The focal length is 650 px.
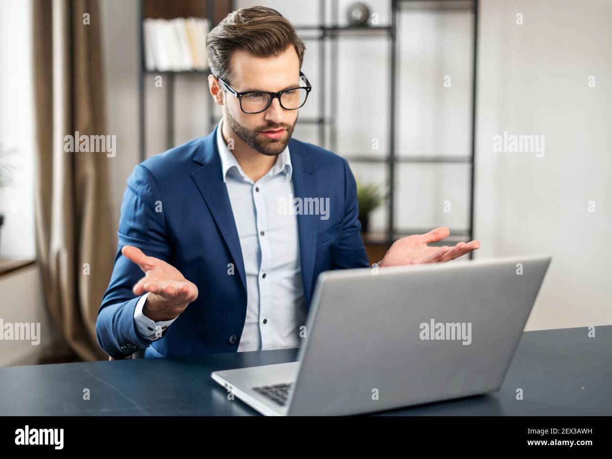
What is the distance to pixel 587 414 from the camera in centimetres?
107

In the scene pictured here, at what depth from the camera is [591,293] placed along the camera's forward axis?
372cm

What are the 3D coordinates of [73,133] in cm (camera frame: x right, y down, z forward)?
(-118, -48, 331)

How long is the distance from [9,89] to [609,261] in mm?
3360

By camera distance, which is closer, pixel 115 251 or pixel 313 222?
pixel 313 222

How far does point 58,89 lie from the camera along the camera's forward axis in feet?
10.7

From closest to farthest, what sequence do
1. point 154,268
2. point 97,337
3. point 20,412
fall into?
point 20,412 → point 154,268 → point 97,337

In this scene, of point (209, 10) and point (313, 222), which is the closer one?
point (313, 222)

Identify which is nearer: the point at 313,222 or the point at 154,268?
the point at 154,268

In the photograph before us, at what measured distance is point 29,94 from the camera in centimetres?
330

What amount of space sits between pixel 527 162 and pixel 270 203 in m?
2.32

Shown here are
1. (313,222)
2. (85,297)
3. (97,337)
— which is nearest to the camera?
(97,337)

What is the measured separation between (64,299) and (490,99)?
255cm

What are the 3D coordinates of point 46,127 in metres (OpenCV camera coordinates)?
(-1.31, -0.51, 3.29)

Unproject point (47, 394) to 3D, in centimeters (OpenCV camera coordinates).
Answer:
(-45, 29, 114)

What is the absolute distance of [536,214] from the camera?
146 inches

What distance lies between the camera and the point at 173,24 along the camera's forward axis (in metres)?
3.41

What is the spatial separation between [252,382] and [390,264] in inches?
19.5

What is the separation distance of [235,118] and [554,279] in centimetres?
261

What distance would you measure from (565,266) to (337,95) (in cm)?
162

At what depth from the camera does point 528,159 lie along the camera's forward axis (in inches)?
146

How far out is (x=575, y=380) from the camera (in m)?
1.23

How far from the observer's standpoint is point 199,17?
3.60 metres
